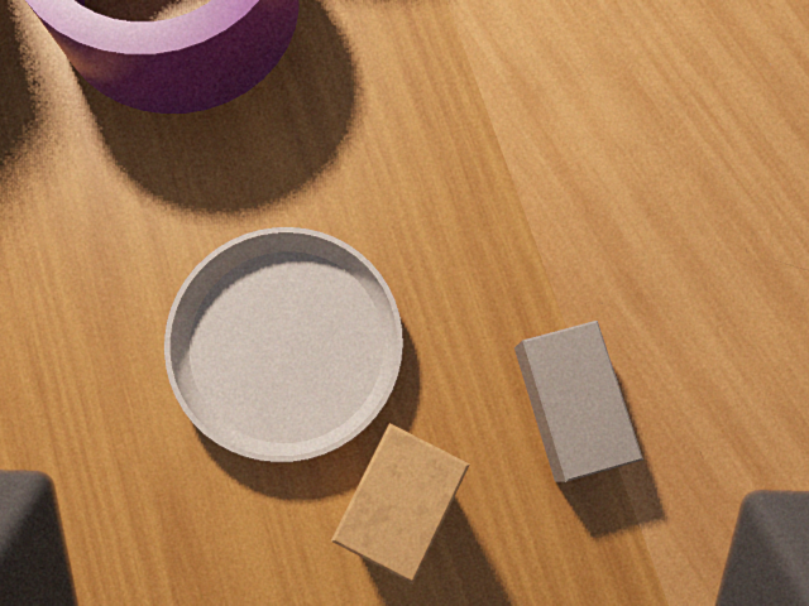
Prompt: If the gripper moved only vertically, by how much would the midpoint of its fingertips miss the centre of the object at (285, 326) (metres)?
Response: 0.07

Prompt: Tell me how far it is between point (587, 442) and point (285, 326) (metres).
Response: 0.12

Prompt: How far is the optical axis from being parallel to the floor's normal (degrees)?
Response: 12

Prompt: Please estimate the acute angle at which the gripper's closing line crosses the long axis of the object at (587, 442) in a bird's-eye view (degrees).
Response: 73

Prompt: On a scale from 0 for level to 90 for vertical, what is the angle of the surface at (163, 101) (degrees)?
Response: 90

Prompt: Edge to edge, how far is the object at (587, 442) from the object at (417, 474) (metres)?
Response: 0.04

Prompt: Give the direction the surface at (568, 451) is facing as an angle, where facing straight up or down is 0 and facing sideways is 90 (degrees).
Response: 0

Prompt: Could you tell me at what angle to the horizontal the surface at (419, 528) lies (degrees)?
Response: 0

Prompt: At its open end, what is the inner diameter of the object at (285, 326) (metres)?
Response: 0.08

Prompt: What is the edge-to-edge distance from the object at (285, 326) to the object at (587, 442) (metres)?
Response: 0.04

